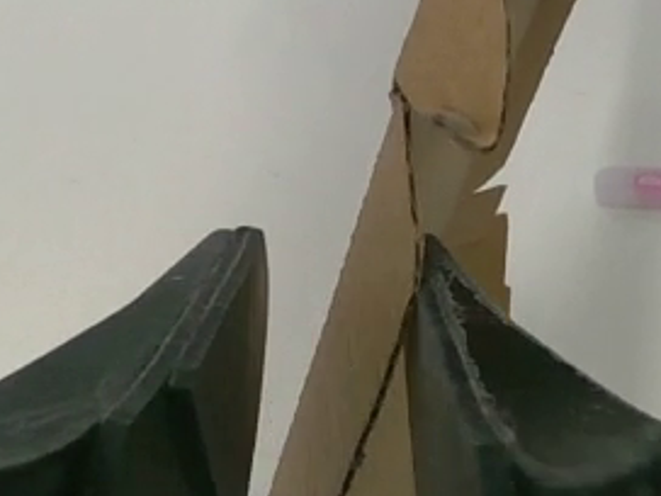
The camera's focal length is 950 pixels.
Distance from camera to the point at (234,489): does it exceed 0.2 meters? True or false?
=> False
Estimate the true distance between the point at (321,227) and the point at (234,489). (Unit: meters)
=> About 0.450 meters
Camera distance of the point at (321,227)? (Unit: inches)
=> About 22.4 inches
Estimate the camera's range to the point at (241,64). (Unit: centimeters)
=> About 63.2 centimeters
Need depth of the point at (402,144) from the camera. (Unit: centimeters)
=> About 13.8 centimeters
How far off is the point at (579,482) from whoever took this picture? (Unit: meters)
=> About 0.043 meters
